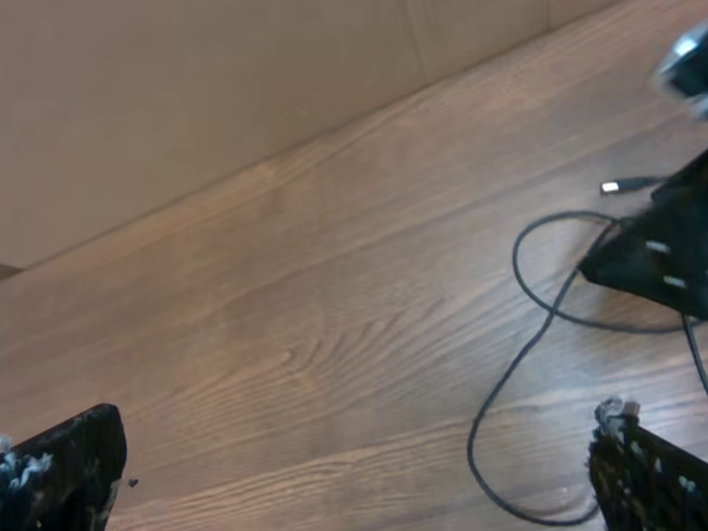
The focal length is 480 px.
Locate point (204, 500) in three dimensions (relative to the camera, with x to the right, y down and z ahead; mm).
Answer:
(-170, 268, 545)

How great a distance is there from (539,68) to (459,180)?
0.16 metres

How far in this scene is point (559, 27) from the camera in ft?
1.78

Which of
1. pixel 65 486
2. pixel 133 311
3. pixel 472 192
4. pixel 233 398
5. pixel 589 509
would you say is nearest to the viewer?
pixel 65 486

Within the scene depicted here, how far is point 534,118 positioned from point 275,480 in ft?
1.60

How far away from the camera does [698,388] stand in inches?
16.03

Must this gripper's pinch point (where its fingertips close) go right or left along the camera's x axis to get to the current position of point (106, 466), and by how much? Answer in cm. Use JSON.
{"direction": "left", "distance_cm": 4.7}

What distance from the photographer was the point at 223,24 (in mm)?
448

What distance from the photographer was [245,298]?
59.7 cm

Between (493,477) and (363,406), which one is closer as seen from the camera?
(493,477)

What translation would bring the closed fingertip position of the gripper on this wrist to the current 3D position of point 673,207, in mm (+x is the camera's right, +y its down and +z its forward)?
(156, -63, 135)

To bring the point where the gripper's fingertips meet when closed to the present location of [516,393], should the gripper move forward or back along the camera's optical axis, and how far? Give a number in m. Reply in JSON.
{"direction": "forward", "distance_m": 0.363}

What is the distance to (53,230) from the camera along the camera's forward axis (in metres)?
0.68

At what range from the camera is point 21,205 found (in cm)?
62.1

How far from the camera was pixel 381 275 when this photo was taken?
54.2 cm

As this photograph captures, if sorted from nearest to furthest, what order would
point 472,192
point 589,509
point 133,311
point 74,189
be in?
1. point 589,509
2. point 472,192
3. point 74,189
4. point 133,311

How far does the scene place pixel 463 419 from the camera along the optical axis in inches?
18.47

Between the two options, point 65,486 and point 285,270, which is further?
point 285,270

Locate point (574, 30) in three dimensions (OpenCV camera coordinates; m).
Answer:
(0.252, -0.268, 0.537)

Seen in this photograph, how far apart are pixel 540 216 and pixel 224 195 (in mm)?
403

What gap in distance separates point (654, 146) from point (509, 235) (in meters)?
0.17

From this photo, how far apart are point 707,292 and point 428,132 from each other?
38.7cm

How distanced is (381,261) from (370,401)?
0.506 feet

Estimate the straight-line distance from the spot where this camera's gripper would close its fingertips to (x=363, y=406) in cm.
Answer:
42.9

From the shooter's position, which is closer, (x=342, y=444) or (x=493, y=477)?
(x=493, y=477)

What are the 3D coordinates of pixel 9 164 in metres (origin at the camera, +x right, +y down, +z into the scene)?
(-0.391, -0.115, 0.549)

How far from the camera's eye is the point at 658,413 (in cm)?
41.3
